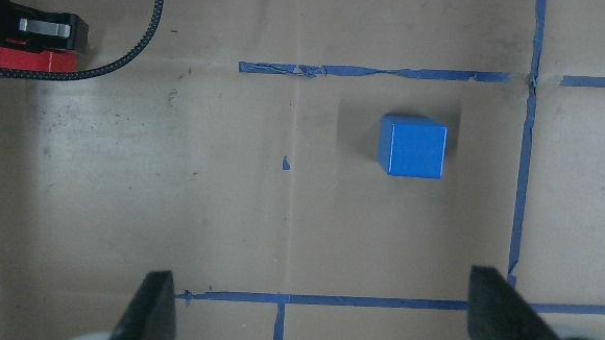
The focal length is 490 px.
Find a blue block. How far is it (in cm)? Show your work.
Location: (411, 151)
Edge pixels: (410, 177), (415, 116)
Apparent span = √((415 − 410)² + (177 − 116)²) = 61 px
True span ≈ 5.6 cm
Distance = focal length × true span / apparent span = 490 × 5.6 / 61 = 45.0 cm
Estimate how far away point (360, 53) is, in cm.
47.5
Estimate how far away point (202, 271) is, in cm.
50.5
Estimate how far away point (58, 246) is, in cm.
50.2
